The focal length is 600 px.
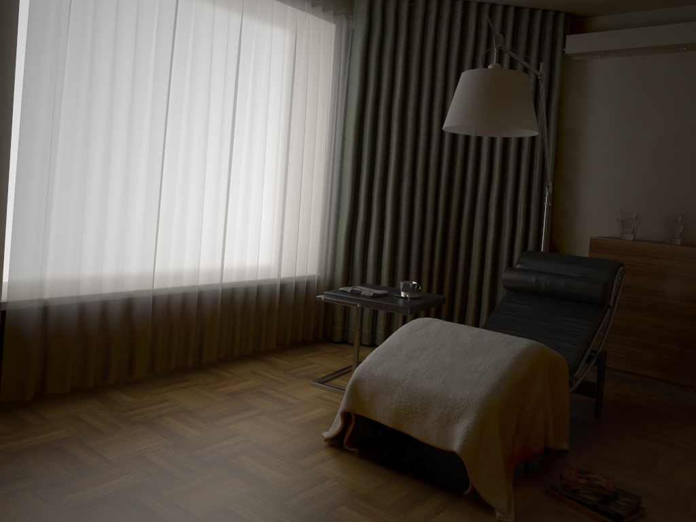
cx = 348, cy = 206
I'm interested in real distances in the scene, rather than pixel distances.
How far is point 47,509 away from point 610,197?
3.82m

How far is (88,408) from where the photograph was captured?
108 inches

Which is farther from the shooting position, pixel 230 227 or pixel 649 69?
pixel 649 69

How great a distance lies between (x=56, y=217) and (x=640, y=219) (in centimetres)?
341

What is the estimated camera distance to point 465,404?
216cm

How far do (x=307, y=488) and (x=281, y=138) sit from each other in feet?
7.18

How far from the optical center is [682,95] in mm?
3996

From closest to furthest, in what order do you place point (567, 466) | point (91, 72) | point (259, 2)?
point (567, 466) < point (91, 72) < point (259, 2)

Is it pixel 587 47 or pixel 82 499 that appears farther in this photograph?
pixel 587 47

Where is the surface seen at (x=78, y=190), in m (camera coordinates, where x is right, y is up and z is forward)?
(-1.25, 0.08, 2.79)

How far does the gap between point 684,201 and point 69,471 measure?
12.6 feet

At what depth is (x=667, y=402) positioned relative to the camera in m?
3.47

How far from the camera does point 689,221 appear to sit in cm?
394

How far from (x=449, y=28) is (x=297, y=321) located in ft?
7.57

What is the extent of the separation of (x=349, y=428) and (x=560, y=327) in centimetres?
133

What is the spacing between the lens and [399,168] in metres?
4.25

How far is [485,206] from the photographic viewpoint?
14.4 ft

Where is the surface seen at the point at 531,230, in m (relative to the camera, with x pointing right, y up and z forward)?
(1.32, -0.17, 4.30)

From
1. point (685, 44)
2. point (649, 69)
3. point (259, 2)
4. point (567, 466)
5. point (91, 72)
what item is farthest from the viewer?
point (649, 69)

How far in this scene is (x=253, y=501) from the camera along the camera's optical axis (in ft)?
6.70

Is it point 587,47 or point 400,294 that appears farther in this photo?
point 587,47

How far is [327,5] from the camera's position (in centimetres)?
414

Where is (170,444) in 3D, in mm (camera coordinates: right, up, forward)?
(-718, -961, 2426)
